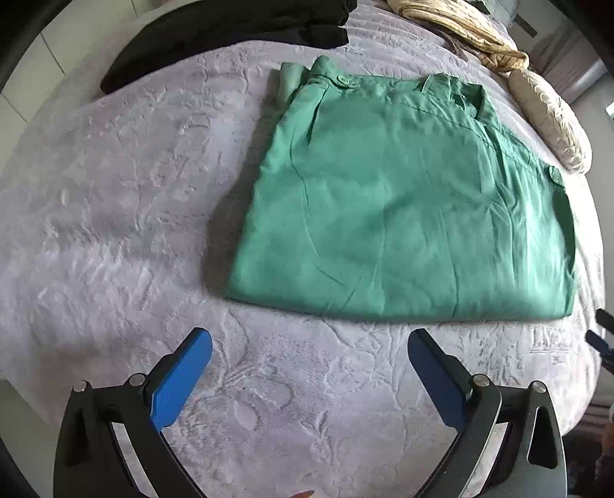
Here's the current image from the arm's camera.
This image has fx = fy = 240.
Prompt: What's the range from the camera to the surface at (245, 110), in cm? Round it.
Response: 21

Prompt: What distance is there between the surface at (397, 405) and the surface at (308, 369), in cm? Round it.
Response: 9

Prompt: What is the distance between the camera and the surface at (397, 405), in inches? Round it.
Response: 7

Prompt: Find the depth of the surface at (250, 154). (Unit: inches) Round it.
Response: 8

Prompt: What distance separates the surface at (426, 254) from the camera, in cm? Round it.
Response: 19

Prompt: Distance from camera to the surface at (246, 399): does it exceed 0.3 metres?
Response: no

